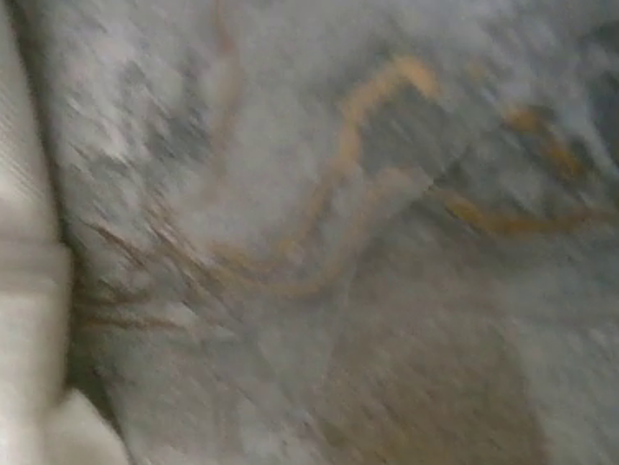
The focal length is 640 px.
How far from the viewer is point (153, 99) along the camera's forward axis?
0.07 meters

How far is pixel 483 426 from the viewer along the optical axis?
0.07 m

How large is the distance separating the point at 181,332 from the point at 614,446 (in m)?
0.06

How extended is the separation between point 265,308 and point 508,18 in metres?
0.04

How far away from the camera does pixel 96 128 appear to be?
0.08 metres

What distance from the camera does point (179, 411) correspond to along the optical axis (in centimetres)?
10.2

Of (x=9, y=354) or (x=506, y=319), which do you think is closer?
(x=506, y=319)

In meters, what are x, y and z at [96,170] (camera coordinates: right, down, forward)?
(-0.028, -0.008, 0.086)

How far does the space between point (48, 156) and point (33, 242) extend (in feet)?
0.04

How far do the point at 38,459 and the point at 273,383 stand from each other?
4.6 centimetres

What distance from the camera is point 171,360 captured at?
0.318 ft

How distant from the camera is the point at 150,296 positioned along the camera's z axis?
0.09 meters

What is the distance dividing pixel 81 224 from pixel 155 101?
2.9 centimetres

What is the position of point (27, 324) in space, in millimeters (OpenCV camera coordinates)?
(-39, 13, 86)

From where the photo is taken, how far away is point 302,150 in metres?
0.07

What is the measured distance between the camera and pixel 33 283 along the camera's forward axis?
8.7 cm

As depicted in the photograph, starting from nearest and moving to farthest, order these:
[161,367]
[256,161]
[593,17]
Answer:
[593,17] → [256,161] → [161,367]

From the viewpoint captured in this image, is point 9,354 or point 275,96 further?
point 9,354

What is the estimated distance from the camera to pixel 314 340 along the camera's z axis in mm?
77

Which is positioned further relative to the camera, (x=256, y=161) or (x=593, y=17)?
(x=256, y=161)

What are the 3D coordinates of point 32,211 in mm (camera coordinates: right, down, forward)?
(-38, -3, 88)

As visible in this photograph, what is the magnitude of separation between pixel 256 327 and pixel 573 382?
0.04 m

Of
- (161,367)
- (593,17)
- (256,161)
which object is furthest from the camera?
(161,367)
